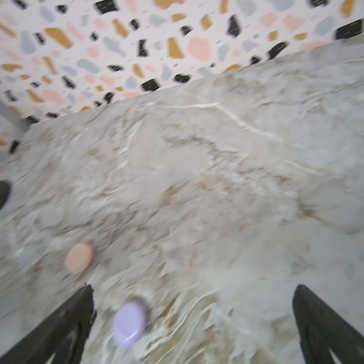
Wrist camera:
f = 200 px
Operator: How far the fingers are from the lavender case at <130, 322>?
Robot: Approximately 26.0 centimetres.
